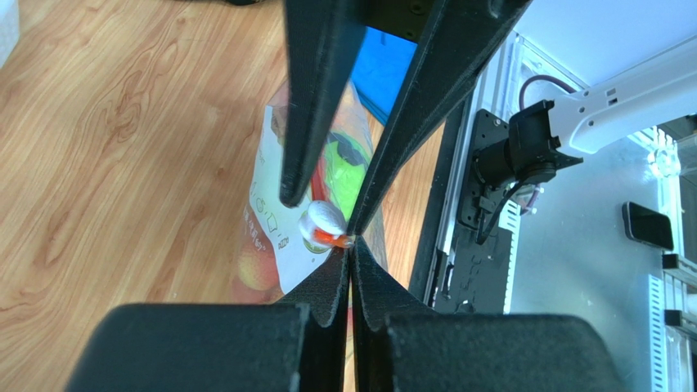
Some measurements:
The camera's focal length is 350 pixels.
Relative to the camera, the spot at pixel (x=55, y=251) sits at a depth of 0.307 meters.
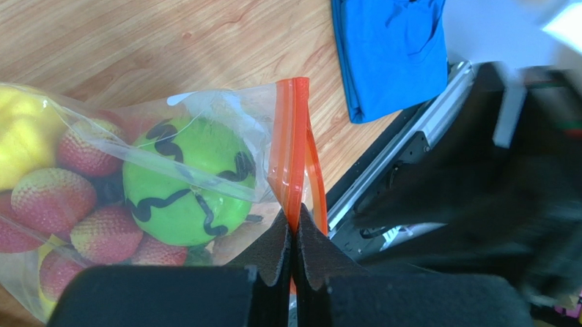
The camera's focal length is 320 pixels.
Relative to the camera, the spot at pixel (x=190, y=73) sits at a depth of 0.328 meters.
